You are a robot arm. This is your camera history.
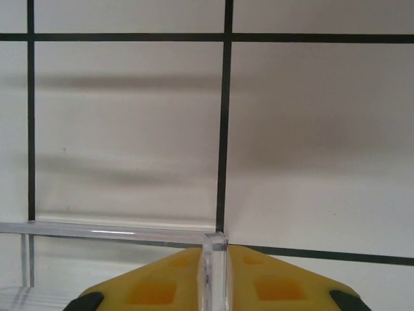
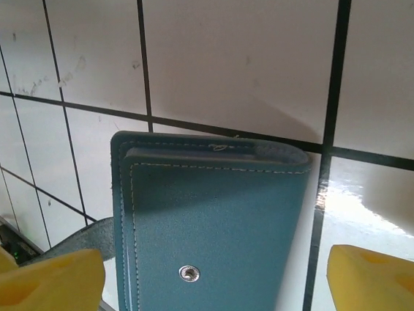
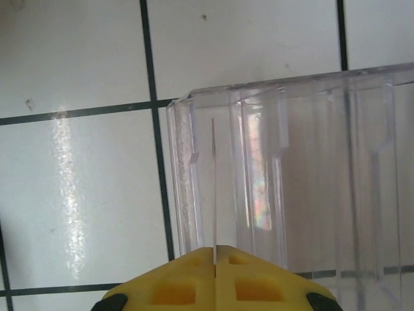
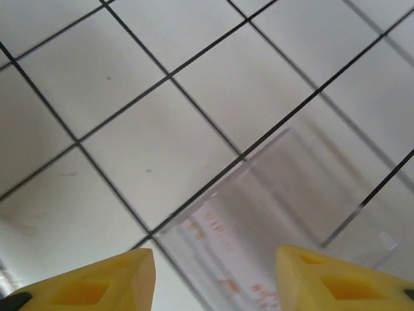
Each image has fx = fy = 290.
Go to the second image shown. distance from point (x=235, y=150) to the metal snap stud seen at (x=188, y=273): 57 millimeters.
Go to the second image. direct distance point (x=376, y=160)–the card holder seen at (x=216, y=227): 63 millimeters.
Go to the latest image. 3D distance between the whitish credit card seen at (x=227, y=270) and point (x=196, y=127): 121 millimeters.
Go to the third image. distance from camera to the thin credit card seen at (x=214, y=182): 155 millimeters.
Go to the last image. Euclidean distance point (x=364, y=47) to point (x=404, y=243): 190 millimeters.
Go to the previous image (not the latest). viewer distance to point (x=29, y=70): 158 millimeters.
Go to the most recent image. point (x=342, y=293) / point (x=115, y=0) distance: 309 millimeters.
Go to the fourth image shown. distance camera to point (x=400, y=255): 240 millimeters.
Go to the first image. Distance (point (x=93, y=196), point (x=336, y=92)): 127 millimeters.
